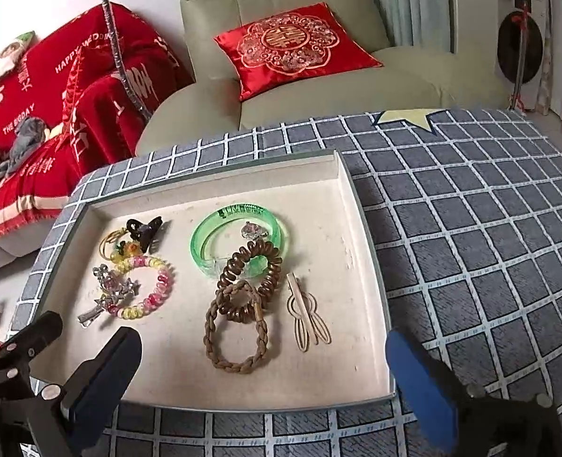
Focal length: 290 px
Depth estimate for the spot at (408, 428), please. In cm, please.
12.9 cm
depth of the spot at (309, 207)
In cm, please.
25.9 cm
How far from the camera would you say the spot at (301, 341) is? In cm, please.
18.0 cm
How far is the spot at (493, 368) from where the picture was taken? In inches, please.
5.4 in
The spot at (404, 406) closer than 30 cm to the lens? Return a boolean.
true
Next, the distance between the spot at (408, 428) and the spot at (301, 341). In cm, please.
9.2 cm
